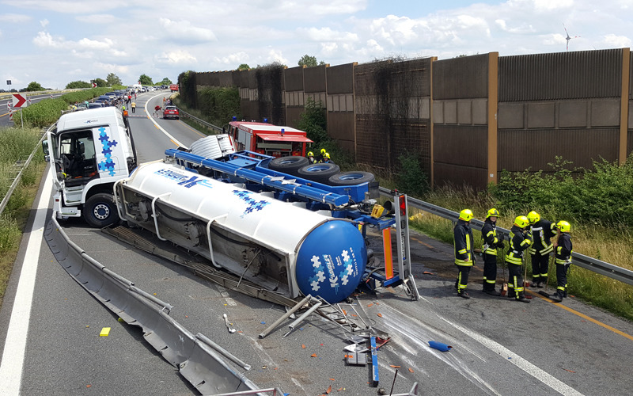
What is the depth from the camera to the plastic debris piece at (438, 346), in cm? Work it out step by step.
Opposite edges: (428, 342), (451, 349)
Physical size across the view ≈ 31.7 cm
Size in pixels = √((451 − 428)² + (349 − 342)²) = 24 px
Focal length ≈ 560 px
Distance = focal length × physical size ÷ size in pixels = 560 × 31.7 ÷ 24 = 739.7 cm
